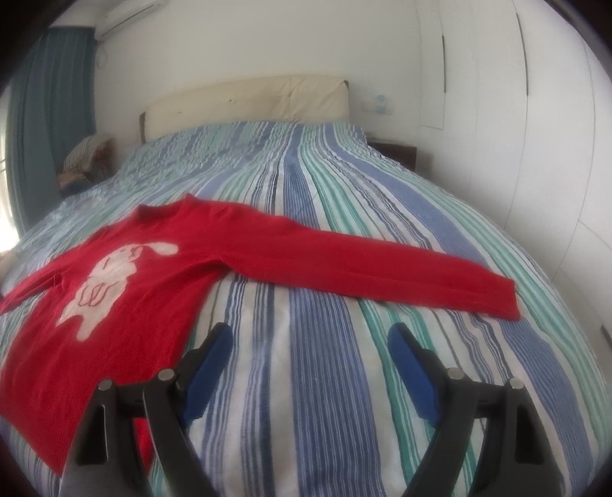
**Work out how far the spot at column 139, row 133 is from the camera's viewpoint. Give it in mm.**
1447

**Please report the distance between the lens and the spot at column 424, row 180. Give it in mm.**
496

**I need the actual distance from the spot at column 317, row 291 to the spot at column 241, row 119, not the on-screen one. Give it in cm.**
156.4

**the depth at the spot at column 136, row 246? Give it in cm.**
30.4

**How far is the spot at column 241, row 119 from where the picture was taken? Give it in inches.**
52.6

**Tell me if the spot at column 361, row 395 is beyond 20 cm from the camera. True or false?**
False.

